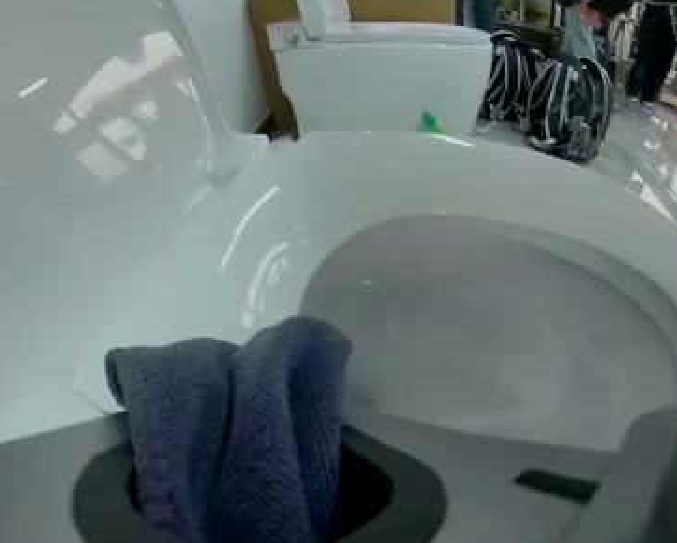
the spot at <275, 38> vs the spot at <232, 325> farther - The spot at <275, 38>.
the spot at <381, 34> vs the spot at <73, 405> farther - The spot at <381, 34>.
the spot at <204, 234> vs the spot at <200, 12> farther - The spot at <200, 12>.
